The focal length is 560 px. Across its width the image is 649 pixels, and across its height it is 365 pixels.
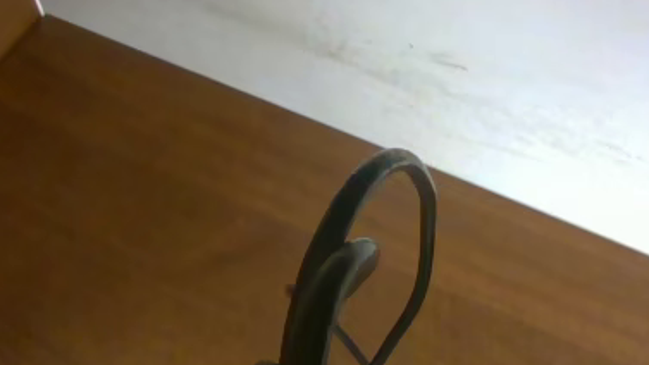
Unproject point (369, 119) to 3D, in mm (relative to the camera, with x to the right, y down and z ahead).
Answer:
(54, -77, 691)

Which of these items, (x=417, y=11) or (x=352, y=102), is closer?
(x=417, y=11)

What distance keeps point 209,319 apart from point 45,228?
0.21m

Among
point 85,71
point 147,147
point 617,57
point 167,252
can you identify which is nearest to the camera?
point 617,57

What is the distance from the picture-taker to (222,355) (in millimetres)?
563

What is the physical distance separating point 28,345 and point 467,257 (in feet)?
1.59

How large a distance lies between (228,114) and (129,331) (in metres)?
0.29

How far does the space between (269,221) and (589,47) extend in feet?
1.21

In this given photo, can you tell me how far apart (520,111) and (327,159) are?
234mm

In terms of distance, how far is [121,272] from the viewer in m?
0.59

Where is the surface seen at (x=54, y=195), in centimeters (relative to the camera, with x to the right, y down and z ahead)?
(-30.8, 1.5, 62.4)

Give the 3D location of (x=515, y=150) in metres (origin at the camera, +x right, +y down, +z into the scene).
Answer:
(0.215, -0.036, 0.639)

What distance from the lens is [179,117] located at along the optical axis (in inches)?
27.63

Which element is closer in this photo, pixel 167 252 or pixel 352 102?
pixel 167 252

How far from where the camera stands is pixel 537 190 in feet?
2.23

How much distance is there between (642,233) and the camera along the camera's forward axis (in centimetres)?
67.3

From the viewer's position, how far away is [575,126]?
57.9cm

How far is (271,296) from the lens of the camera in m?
0.60

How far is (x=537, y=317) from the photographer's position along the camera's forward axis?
0.64m

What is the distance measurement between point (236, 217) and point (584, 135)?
1.259ft

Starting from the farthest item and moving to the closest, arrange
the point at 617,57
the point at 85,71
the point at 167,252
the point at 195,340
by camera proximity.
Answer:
the point at 85,71, the point at 167,252, the point at 195,340, the point at 617,57

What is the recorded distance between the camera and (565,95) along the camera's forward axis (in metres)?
0.55

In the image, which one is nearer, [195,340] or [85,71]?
[195,340]
